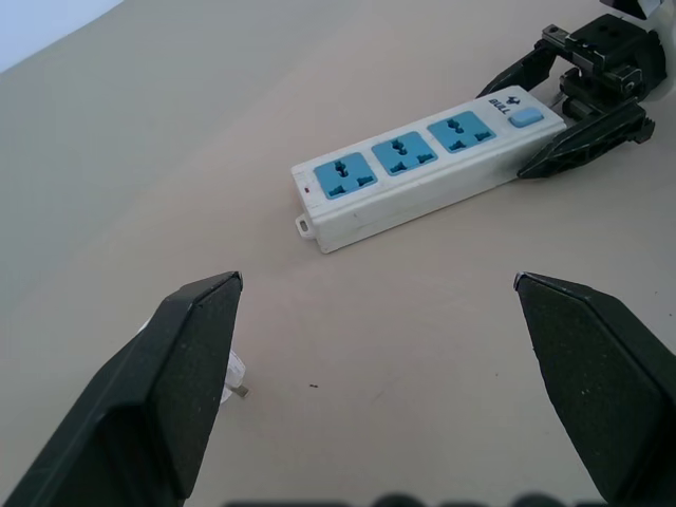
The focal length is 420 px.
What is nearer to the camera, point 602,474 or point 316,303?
point 602,474

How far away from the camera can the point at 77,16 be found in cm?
57.6

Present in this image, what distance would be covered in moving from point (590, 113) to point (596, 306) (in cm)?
22.9

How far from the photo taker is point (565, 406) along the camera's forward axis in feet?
0.270

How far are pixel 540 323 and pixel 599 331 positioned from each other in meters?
0.021

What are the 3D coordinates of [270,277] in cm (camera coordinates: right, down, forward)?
(-4.1, 1.4, 25.8)

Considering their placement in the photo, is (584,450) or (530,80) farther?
(530,80)

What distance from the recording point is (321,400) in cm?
20.5

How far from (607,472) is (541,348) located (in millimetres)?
27

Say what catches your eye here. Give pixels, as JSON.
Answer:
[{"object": "charger", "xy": [235, 372]}]

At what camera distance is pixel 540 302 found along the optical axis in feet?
0.299

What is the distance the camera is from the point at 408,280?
0.788ft

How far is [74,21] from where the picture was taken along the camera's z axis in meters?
0.576

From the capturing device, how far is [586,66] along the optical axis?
0.845ft

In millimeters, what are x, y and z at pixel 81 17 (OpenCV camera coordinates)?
(-361, -334, 581)

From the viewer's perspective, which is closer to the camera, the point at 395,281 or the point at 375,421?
the point at 375,421

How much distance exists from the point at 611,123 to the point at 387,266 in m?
0.152

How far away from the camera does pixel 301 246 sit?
0.269m
